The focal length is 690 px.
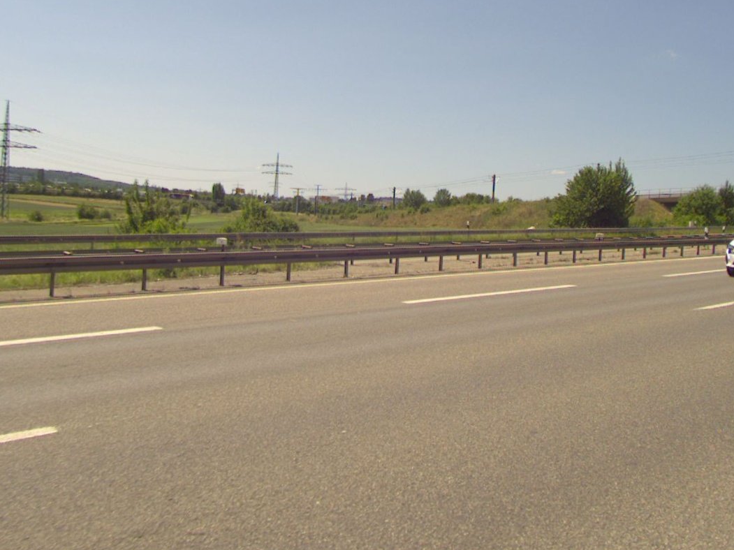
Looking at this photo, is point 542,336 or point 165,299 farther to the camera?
point 165,299

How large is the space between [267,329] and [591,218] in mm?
63632

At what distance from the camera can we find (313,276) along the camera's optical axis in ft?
62.4

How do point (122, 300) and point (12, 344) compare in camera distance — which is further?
point (122, 300)

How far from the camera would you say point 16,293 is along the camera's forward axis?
1416cm

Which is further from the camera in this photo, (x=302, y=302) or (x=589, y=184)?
(x=589, y=184)

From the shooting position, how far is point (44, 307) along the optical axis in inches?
458

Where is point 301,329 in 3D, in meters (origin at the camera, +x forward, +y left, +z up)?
(9.58, 0.91, -0.71)

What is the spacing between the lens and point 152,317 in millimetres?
10538

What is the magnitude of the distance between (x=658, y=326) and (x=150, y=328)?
284 inches

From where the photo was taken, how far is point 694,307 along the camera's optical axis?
12.6 metres

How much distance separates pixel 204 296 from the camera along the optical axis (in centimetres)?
1346

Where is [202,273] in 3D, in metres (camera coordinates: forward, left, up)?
(18.93, 4.56, 0.02)

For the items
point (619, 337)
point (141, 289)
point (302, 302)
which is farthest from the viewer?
point (141, 289)

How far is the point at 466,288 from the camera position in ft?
51.7

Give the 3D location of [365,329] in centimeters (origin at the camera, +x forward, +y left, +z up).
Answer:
(969, 3, -71)

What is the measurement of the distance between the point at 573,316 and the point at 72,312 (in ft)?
26.5

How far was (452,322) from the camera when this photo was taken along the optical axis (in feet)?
34.3

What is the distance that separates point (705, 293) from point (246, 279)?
1068 cm

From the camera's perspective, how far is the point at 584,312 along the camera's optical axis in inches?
468

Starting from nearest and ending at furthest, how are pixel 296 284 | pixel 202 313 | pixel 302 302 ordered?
pixel 202 313, pixel 302 302, pixel 296 284

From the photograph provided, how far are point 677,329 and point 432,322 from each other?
3389mm

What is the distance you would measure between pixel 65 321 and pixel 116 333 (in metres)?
1.55
